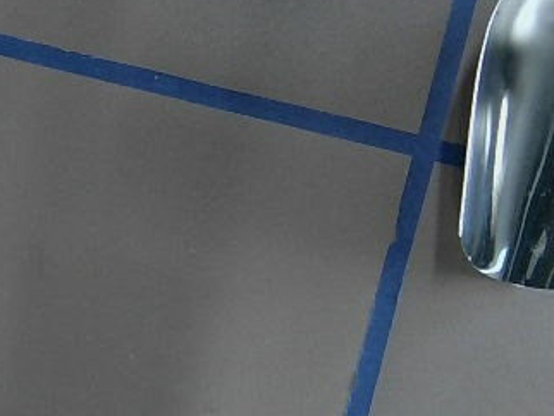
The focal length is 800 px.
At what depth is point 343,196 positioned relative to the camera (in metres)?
0.364

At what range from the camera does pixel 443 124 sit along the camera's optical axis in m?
0.369

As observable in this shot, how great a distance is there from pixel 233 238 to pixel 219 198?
0.063 ft

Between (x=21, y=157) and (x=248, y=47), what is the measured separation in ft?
0.381

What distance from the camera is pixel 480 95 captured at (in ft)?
1.107

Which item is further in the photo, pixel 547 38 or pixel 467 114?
pixel 467 114

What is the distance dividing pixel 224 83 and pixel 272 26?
34 mm

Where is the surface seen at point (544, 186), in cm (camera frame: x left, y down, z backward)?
(-10.9, -0.9, -34.3)

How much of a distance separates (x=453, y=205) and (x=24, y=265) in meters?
0.196

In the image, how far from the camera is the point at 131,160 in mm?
360

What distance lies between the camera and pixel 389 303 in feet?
1.189

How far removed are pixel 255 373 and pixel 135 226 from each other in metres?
0.086

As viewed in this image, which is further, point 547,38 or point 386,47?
point 386,47

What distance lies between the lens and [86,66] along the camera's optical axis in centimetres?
36.2

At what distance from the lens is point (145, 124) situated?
0.361 meters

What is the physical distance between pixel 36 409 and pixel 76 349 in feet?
0.109

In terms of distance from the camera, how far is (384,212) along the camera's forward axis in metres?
0.364

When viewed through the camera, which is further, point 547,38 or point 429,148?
point 429,148

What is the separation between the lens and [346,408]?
359 millimetres

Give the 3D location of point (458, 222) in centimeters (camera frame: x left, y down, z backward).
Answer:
(-8.0, 0.7, -36.6)

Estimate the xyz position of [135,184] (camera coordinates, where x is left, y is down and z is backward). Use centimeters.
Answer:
(6.5, -1.1, -36.0)
